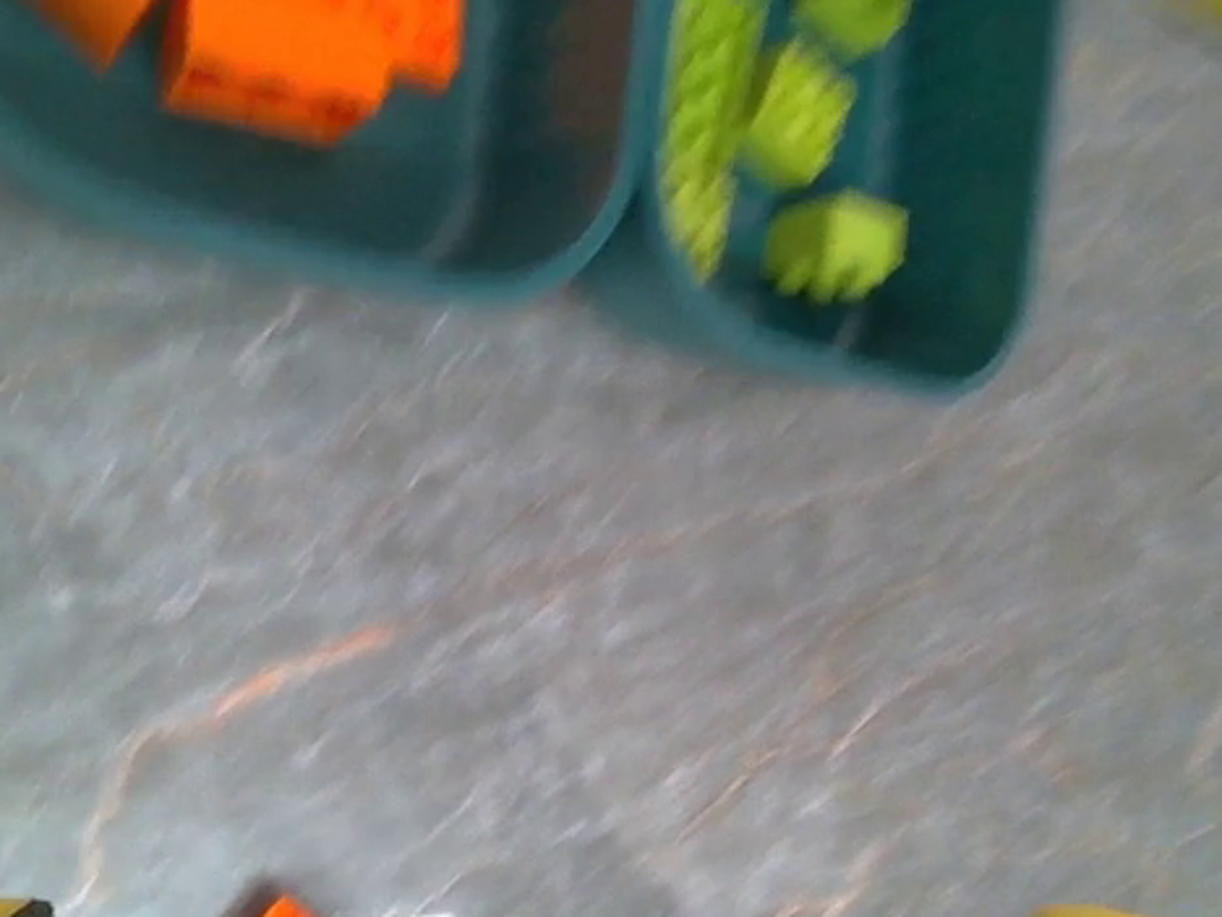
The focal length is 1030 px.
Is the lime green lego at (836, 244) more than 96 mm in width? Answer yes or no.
no
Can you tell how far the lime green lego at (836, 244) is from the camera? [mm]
339
